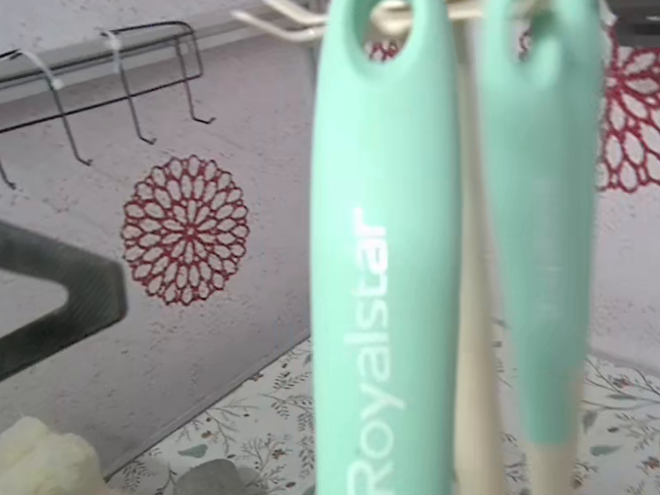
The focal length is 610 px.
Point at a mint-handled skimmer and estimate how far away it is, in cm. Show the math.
Pixel: (384, 170)
Opposite edges: (314, 394), (454, 398)
Apparent span = sqrt((454 - 314)**2 + (398 - 394)**2) = 140 px
Actual span ~ 1.6 cm
Depth = focal length * actual span / apparent span = 610 * 1.6 / 140 = 7.0 cm
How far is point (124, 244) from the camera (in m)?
0.685
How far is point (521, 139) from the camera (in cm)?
13.1
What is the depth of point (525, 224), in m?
0.140
